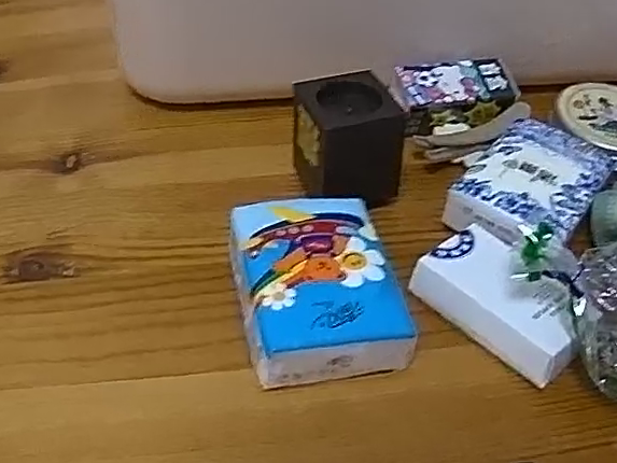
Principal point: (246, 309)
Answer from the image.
Q: Estimate where the blue cartoon tissue pack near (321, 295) is relative to the camera in 3D, returning x, y, z in cm with axes x right, y down, z forward.
A: [2.6, 0.5, 25.2]
